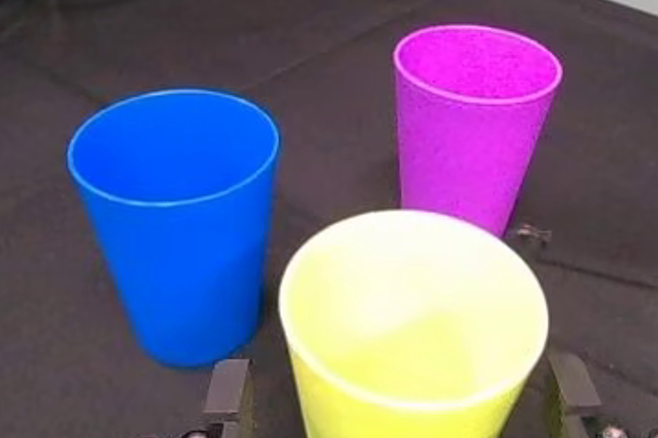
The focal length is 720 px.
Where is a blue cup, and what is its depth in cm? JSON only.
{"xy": [171, 167], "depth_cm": 26.0}
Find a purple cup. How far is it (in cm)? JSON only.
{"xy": [464, 158], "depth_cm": 26.6}
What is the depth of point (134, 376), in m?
0.248
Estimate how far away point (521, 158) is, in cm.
27.5
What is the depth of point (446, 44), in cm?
30.4
